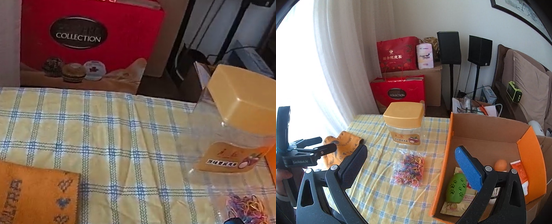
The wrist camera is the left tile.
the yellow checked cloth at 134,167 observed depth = 28.3 centimeters
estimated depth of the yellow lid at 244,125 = 22.9 centimeters
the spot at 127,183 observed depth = 26.6 centimeters
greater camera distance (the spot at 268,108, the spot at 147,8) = the spot at 147,8
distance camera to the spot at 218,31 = 102.8 centimeters
